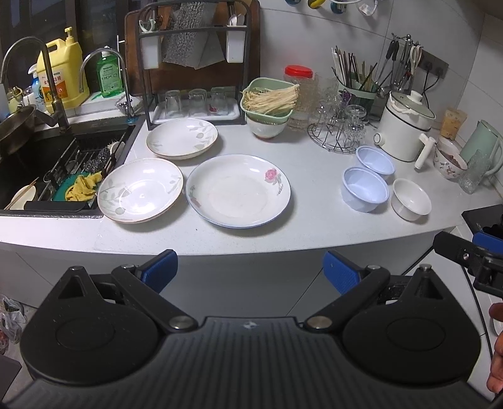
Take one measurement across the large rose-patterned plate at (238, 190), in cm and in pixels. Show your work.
True span: about 20.2 cm
Edge pixels: (185, 191), (291, 191)
Apparent span = 291 - 185 = 106 px
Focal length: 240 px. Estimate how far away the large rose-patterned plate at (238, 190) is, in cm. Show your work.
Depth = focal length * true span / apparent span = 240 * 20.2 / 106 = 45.7 cm
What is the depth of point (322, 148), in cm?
64.1
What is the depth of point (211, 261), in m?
0.399
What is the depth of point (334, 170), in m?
0.571
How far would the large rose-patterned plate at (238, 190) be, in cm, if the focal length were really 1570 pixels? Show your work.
Depth = focal length * true span / apparent span = 1570 * 20.2 / 106 = 299.2 cm
